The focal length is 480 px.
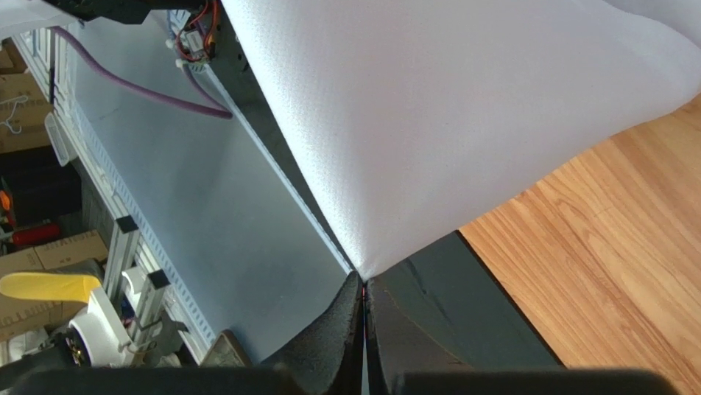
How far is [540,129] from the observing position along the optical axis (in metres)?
0.161

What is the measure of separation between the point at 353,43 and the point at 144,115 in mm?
584

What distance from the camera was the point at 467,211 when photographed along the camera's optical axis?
155mm

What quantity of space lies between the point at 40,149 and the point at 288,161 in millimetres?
4253

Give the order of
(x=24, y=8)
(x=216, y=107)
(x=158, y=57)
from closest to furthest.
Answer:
(x=24, y=8)
(x=216, y=107)
(x=158, y=57)

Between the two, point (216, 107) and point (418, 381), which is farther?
point (216, 107)

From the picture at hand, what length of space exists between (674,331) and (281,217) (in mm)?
350

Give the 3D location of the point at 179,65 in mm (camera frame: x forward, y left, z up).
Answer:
(529, 186, 143)

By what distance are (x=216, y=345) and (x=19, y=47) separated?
75.5cm

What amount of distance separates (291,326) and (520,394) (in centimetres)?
53.0

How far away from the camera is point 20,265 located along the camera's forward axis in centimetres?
386.9

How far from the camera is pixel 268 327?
0.577 m

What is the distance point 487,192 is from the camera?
0.514 feet

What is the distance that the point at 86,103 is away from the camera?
0.797 meters

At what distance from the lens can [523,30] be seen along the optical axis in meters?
0.167

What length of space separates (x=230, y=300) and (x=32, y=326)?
163.72 inches

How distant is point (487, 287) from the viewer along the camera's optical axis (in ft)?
1.104

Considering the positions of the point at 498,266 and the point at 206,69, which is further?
the point at 206,69

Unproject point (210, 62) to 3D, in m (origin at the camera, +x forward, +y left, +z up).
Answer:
(0.500, 0.144, 0.139)

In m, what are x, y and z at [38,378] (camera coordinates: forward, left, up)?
(0.033, 0.022, -0.013)

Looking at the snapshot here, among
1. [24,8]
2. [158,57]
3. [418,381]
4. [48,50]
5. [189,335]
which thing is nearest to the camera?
[418,381]

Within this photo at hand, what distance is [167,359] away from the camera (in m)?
0.897

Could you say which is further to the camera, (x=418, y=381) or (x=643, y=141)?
(x=643, y=141)
